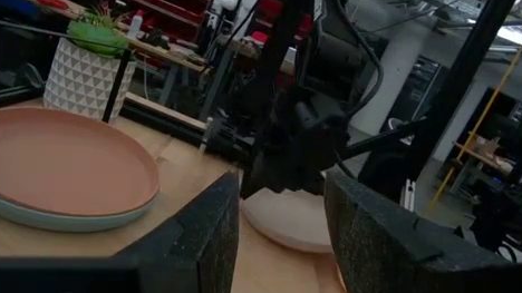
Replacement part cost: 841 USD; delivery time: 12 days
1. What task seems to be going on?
Possibly handling plates on a table
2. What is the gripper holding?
Nothing that can be seen
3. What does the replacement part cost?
The replacement part costs 841 USD.
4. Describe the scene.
A dark gripper reaches over a light wooden table with round, plate-like dishes on it, including a pinkish one stacked on a pale blue-green one at the left. Black robot equipment stands across the table, and a green plant sits in a white pot with a triangle pattern. Behind is a workshop-like room with benches, red storage and a large pale column.
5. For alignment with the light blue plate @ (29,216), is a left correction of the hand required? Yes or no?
yes
